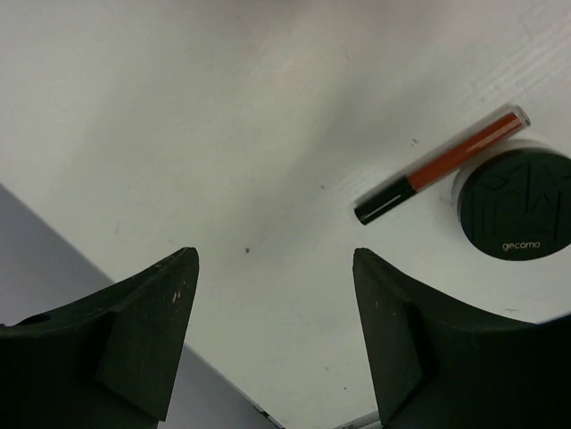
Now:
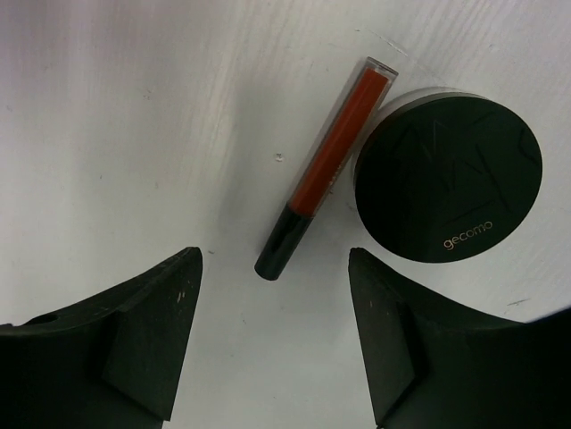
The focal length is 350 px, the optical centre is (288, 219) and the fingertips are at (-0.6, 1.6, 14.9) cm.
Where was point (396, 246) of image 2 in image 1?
[473, 235]
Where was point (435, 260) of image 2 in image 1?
[492, 254]
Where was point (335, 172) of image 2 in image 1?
[448, 170]
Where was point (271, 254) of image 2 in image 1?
[372, 205]
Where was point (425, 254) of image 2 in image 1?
[488, 247]
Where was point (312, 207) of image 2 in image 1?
[422, 187]
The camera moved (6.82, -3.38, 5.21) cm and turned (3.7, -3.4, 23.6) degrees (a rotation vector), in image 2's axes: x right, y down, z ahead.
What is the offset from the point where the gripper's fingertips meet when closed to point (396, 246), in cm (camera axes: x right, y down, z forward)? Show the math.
Match in image 1: (473, 235)
Lens distortion: small
Corrected for the turn = (473, 235) rotated by (-3.7, 3.4, -23.6) degrees = (495, 176)
Parallax in x = 495 - 396 = 99 px
Pixels from centre = 495 - 288 = 207 px
Depth = (focal length * move right - pixels from centre * move ahead) / parallax = (350 * 6.82 - 207 * 5.21) / 99 = (2387 - 1078.47) / 99 = 1308.53 / 99 = 13.2 cm
Right of the camera = (x - centre x) * depth / focal length = (396 - 288) * 13.2 / 350 = 4.1 cm
Down from the camera = (y - centre y) * depth / focal length = (246 - 219) * 13.2 / 350 = 1.0 cm
From the fingertips = (right, down, depth) - fingertips = (4.1, 1.0, 13.2) - (-0.6, 1.6, 14.9) = (4.7, -0.6, -1.7) cm
Between the fingers? maybe
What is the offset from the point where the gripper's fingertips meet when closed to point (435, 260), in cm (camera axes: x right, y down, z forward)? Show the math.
Match in image 1: (492, 254)
Lens distortion: small
Corrected for the turn = (492, 254) rotated by (-3.7, 3.4, -23.6) degrees = (522, 186)
Parallax in x = 522 - 435 = 87 px
Pixels from centre = 522 - 288 = 234 px
Depth = (focal length * move right - pixels from centre * move ahead) / parallax = (350 * 6.82 - 234 * 5.21) / 87 = (2387 - 1219.14) / 87 = 1167.86 / 87 = 13.4 cm
Right of the camera = (x - centre x) * depth / focal length = (435 - 288) * 13.4 / 350 = 5.6 cm
Down from the camera = (y - centre y) * depth / focal length = (260 - 219) * 13.4 / 350 = 1.6 cm
From the fingertips = (right, down, depth) - fingertips = (5.6, 1.6, 13.4) - (-0.6, 1.6, 14.9) = (6.2, 0.0, -1.5) cm
Between the fingers? no
